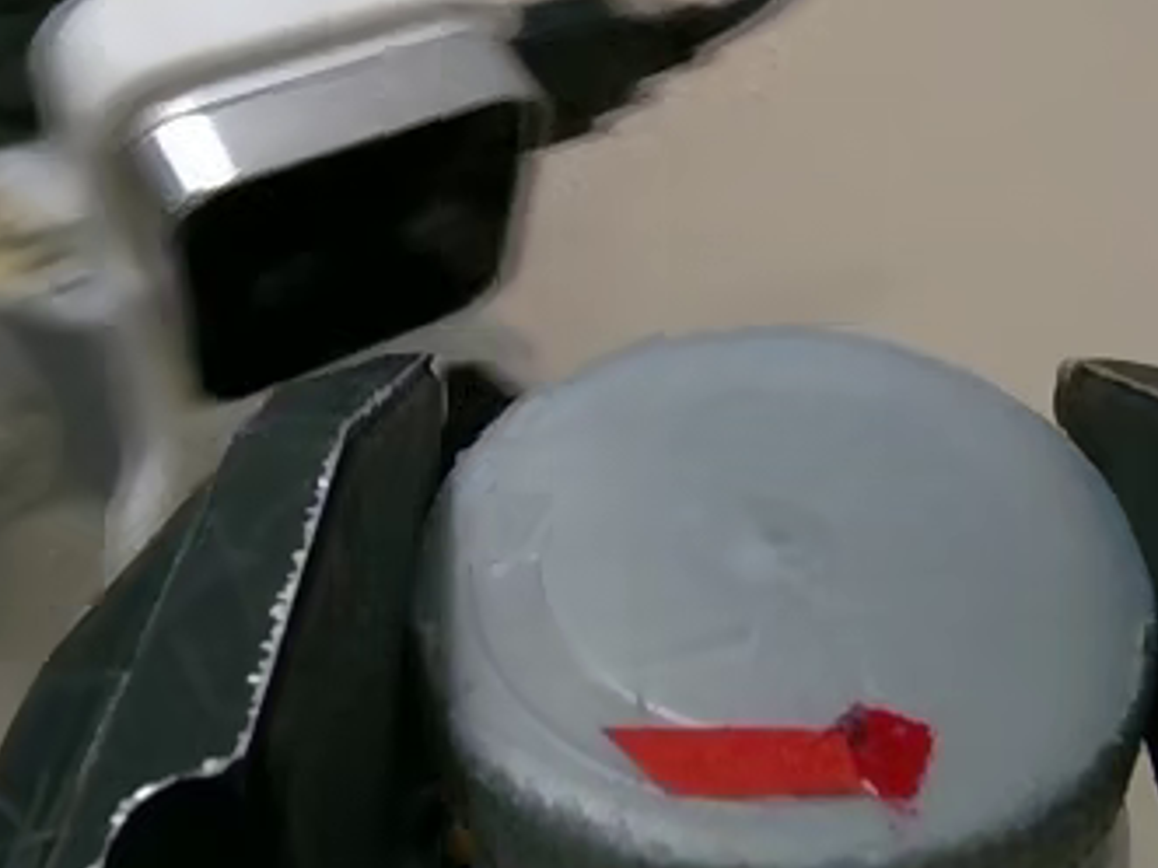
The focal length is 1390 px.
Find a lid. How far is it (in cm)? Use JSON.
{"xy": [771, 589], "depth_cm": 7.8}
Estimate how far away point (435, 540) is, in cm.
8.4
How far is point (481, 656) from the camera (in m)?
0.08
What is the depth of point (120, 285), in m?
0.15
